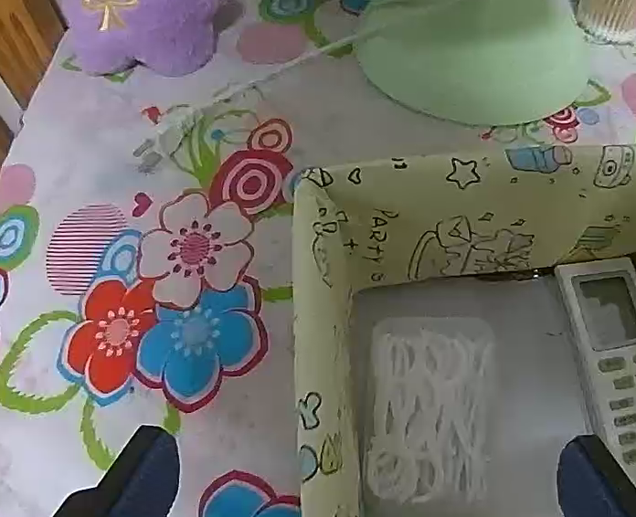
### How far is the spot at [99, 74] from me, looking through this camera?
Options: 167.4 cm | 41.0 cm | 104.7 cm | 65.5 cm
41.0 cm

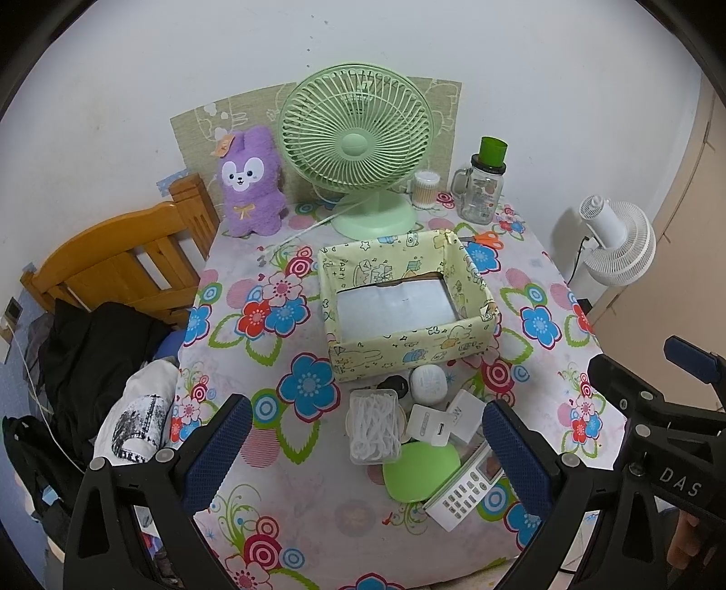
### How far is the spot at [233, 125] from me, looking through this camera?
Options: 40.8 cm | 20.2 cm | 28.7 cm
40.8 cm

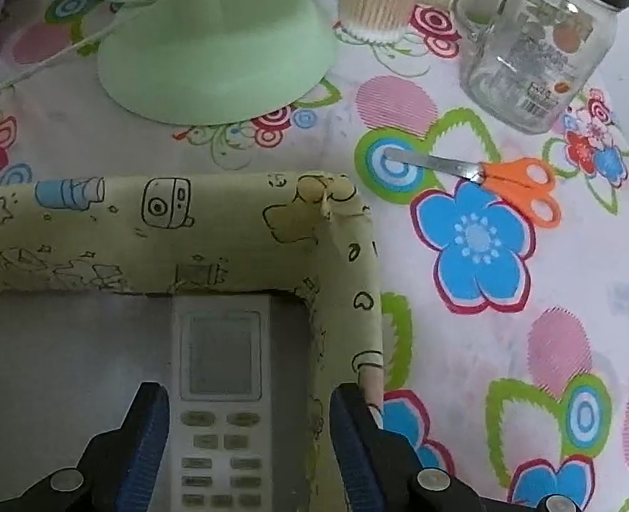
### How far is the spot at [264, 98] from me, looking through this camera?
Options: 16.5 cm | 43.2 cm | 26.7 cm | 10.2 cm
26.7 cm

